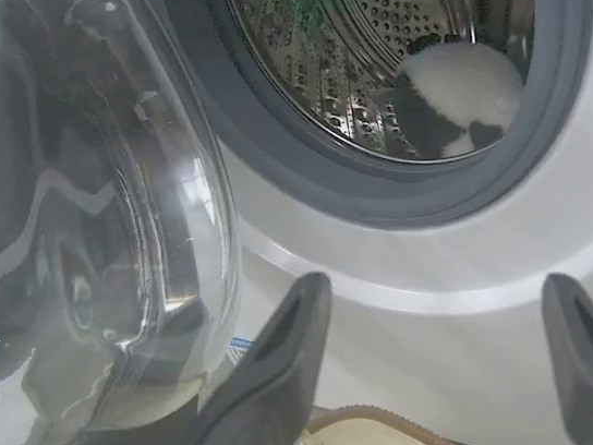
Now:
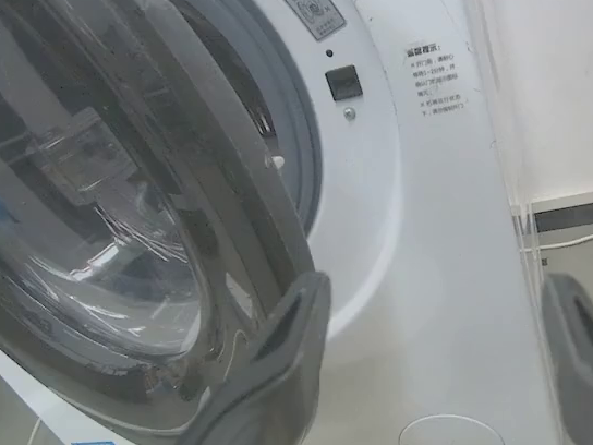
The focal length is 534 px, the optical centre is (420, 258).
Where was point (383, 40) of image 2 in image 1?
out of view
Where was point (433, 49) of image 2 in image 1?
out of view
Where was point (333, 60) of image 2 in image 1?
out of view
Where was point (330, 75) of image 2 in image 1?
out of view
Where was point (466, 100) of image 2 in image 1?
out of view
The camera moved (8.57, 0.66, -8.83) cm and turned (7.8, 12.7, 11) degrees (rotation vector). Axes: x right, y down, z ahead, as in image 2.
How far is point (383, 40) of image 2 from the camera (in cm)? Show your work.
In image 1: out of view, so can't triangulate
Depth by eye: about 34.3 cm
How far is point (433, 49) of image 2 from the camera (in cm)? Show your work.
In image 1: out of view, so can't triangulate
Depth by eye: about 34.2 cm
